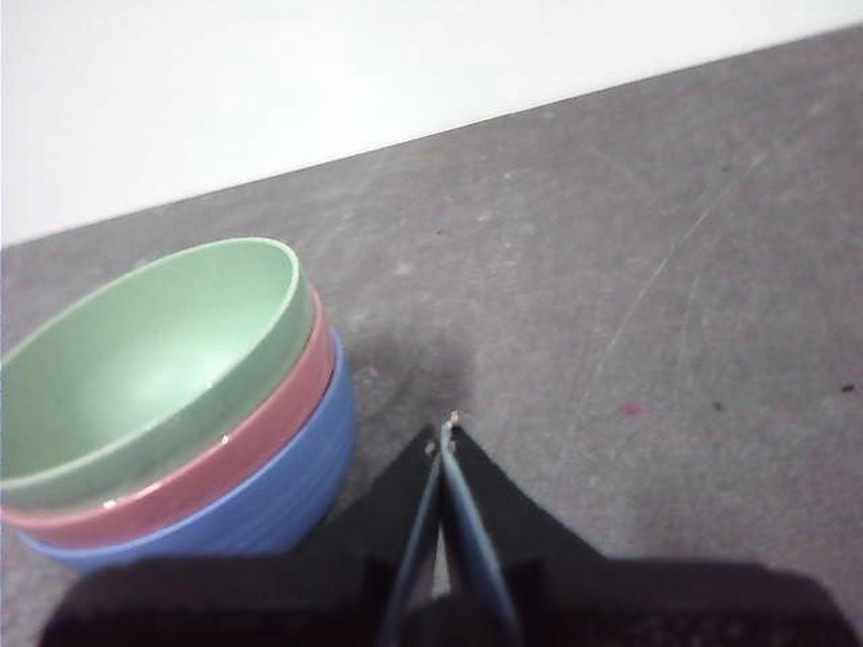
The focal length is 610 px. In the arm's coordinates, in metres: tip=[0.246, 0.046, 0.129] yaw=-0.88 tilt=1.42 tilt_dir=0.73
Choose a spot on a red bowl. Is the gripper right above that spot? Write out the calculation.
Red bowl: at (231, 452)
Where the gripper would land: below the picture
Gap right in the picture ≈ -0.085 m
Gap up in the picture ≈ 0.057 m
Picture right, in the arm's axes = (cos(yaw), sin(yaw)) = (cos(-0.88), sin(-0.88)) = (0.637, -0.771)
Picture up, in the arm's axes = (-sin(yaw), cos(yaw)) = (0.771, 0.637)
Move = gap right * picture right + gap up * picture up = -0.085 * (0.637, -0.771) + 0.057 * (0.771, 0.637) = (-0.010, 0.102) m
New position = tip + move = (0.246, 0.046) + (-0.010, 0.102) = (0.236, 0.148) m
Length of the move = sqrt((-0.010)^2 + 0.102^2) = 0.102 m
Lined up (within 0.02 m)? 0.102 >= 0.02, so no
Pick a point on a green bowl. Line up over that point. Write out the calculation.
Green bowl: at (150, 361)
Where the gripper would land: below the picture
Gap right in the picture ≈ -0.170 m
Gap up in the picture ≈ 0.163 m
Picture right, in the arm's axes = (cos(yaw), sin(yaw)) = (cos(-0.88), sin(-0.88)) = (0.637, -0.771)
Picture up, in the arm's axes = (-sin(yaw), cos(yaw)) = (0.771, 0.637)
Move = gap right * picture right + gap up * picture up = -0.170 * (0.637, -0.771) + 0.163 * (0.771, 0.637) = (0.017, 0.235) m
New position = tip + move = (0.246, 0.046) + (0.017, 0.235) = (0.263, 0.281) m
Length of the move = sqrt(0.017^2 + 0.235^2) = 0.236 m
Already lined up (within 0.02 m)? 0.236 >= 0.02, so no
